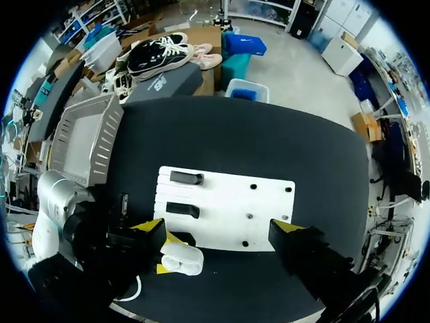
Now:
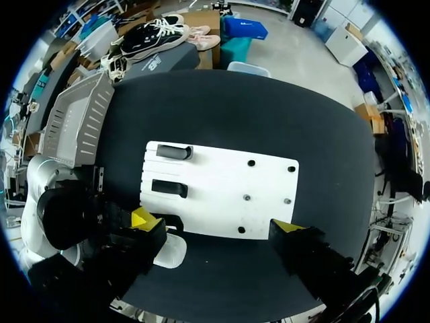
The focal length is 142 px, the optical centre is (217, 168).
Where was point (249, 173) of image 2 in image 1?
[251, 195]
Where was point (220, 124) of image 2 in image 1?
[225, 151]
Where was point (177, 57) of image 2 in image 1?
[181, 78]
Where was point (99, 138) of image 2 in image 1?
[110, 158]
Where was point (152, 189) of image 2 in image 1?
[167, 210]
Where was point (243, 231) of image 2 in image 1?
[247, 244]
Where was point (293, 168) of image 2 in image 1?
[290, 189]
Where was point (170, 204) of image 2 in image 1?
[182, 223]
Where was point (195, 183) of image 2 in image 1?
[204, 204]
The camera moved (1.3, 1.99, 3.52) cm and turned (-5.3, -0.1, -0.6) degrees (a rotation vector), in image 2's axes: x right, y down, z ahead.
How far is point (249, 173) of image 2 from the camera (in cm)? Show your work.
In image 1: (251, 195)
Lens distortion: small
Without the rotation = (251, 195) rotated by (5.3, 0.1, 0.6) degrees = (251, 182)
Disparity in y = 182 - 173 = 9 px, too small to triangulate
Depth ≈ 24.6 cm
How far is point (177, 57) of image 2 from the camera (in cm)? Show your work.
In image 1: (181, 78)
Lens distortion: too large to triangulate
Depth ≈ 41.2 cm
